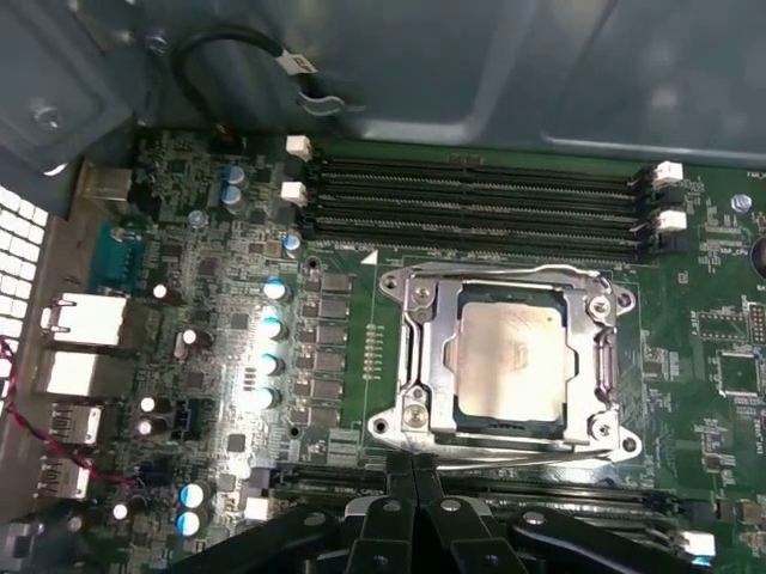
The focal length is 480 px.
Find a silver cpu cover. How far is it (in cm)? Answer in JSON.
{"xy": [506, 377], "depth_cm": 17.6}
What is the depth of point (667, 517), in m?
0.17
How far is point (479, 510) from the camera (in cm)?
11.6
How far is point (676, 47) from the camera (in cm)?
14.4
